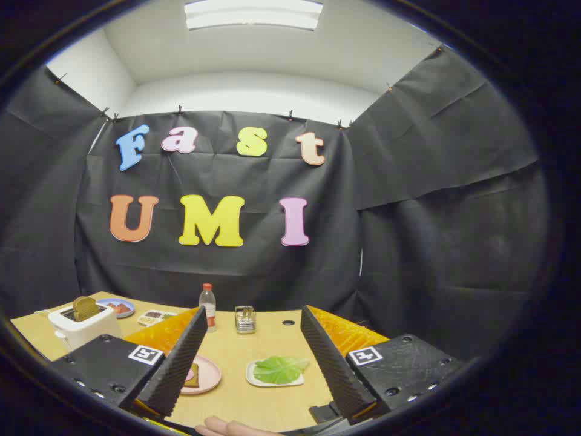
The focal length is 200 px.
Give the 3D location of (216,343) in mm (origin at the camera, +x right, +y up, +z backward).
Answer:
(-232, -494, -497)

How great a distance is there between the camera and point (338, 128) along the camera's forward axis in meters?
1.318

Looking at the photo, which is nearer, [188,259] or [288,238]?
[188,259]

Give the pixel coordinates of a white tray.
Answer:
[250,376]

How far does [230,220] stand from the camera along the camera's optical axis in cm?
102.3

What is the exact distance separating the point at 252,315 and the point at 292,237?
566 millimetres

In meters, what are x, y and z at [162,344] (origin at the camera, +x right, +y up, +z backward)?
(-0.065, -0.079, -0.064)

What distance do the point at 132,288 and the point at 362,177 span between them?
1.578 metres

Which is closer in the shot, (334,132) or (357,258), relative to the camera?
(357,258)

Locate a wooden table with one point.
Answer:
(256, 406)

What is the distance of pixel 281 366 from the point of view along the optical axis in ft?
1.263

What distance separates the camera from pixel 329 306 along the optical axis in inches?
41.45

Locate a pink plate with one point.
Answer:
(209,376)

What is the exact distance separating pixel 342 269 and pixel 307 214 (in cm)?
43.2

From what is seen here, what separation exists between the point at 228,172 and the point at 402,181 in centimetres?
96.5

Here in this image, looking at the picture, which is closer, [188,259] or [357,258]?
[188,259]

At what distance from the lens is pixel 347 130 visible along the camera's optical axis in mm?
1310

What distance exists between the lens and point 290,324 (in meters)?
0.722

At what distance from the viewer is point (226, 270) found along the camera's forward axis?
963 mm

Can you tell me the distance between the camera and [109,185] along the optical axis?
2.559 feet

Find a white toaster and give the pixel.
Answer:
(82, 327)
